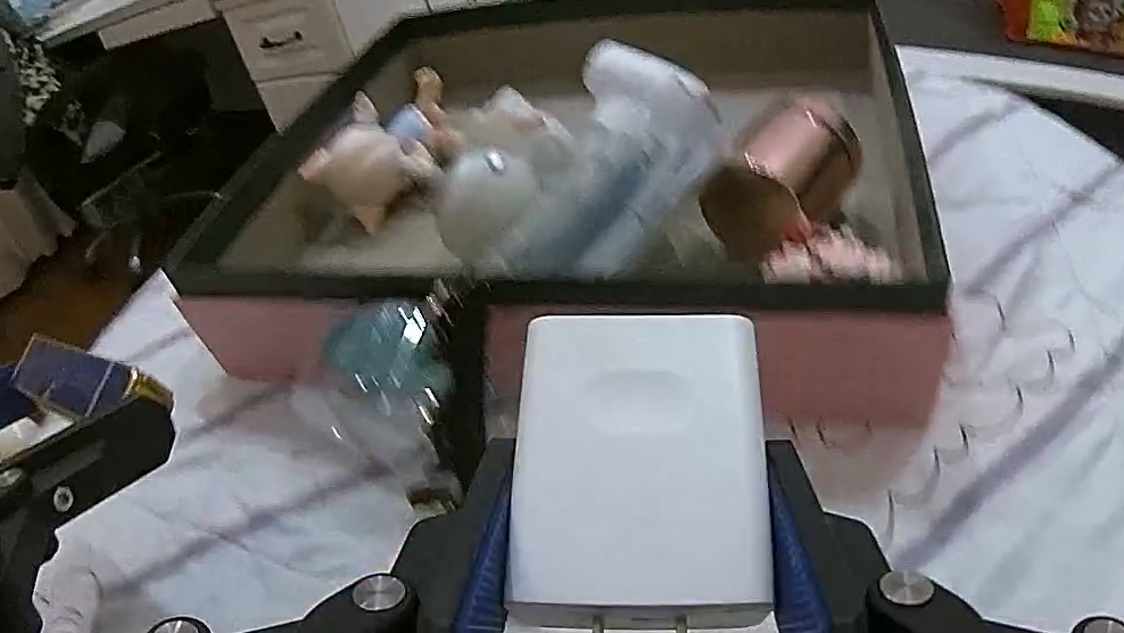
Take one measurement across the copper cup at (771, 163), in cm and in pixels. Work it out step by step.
Physical size ≈ 4.3 cm
Opposite edges: (748, 128), (811, 225)
Size in pixels = √((811 - 748)² + (225 - 128)²) = 116 px
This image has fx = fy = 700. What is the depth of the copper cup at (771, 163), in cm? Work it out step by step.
Depth = focal length × physical size / size in pixels = 700 × 4.3 / 116 = 25.9 cm
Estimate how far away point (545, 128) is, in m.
0.278
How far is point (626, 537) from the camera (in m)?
0.096
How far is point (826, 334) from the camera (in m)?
0.185
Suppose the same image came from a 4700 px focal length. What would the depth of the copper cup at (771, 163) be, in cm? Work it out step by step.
Depth = focal length × physical size / size in pixels = 4700 × 4.3 / 116 = 174.2 cm
